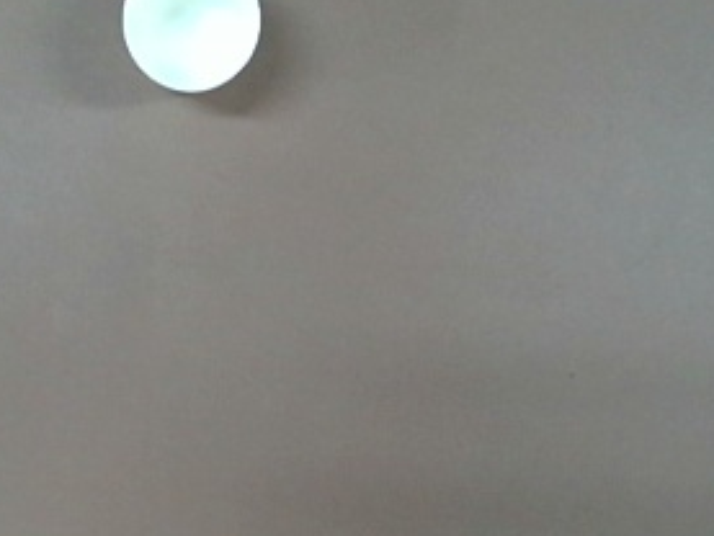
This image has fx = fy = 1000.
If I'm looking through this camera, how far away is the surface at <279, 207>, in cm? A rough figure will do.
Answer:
approx. 65 cm
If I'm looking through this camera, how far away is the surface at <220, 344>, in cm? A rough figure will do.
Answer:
approx. 65 cm
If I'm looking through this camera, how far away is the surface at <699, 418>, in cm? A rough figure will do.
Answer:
approx. 70 cm
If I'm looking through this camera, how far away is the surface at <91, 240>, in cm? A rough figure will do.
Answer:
approx. 63 cm
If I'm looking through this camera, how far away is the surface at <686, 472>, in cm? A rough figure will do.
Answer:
approx. 70 cm
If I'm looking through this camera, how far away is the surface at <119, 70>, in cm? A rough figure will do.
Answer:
approx. 63 cm
